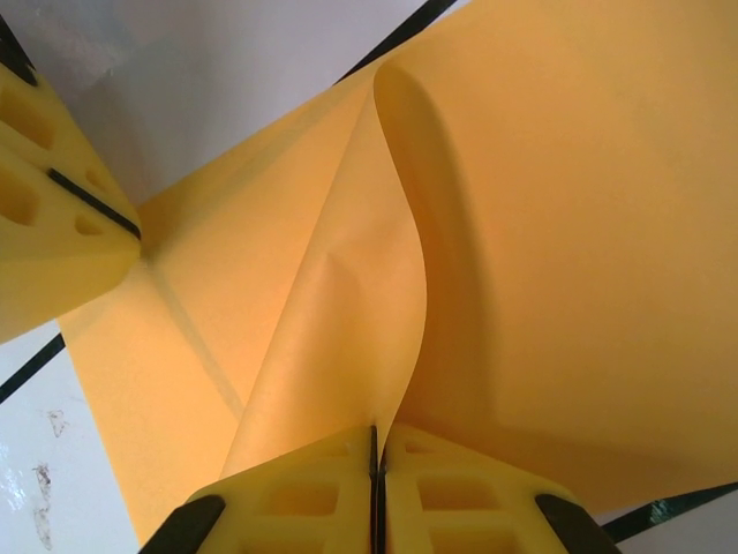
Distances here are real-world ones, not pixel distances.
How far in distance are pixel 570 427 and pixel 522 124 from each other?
0.187 feet

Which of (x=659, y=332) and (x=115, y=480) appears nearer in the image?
(x=659, y=332)

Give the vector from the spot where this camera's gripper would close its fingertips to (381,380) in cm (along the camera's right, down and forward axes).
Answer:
(0.0, -1.5, -0.1)

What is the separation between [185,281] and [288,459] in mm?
53

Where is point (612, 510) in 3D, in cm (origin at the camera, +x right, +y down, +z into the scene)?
(4.5, 4.2, 8.3)

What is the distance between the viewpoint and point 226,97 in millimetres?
100

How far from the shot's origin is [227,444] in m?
0.106

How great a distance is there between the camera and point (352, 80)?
9.2cm

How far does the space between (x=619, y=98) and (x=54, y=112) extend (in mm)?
110

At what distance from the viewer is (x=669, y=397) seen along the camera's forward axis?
0.261 ft

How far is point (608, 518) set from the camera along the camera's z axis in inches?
3.30

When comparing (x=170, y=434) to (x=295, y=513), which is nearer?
(x=295, y=513)

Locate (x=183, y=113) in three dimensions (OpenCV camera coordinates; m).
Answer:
(-0.042, -0.039, 0.104)

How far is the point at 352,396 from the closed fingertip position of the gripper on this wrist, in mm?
12

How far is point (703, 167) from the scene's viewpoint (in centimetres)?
7.6

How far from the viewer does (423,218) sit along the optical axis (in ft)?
0.293

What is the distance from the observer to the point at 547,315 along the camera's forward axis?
0.085 meters

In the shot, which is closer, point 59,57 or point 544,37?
point 544,37

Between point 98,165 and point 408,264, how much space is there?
0.231 ft

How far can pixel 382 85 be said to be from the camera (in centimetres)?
9.0

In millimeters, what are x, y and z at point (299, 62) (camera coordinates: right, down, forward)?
(-15, -46, 95)

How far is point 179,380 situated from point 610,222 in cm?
9.9

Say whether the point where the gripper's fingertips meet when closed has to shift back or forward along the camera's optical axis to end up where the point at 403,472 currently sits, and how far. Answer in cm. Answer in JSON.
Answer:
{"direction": "back", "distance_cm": 2.3}

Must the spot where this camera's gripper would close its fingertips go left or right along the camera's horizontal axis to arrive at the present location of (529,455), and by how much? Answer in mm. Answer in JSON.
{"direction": "right", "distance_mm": 29}
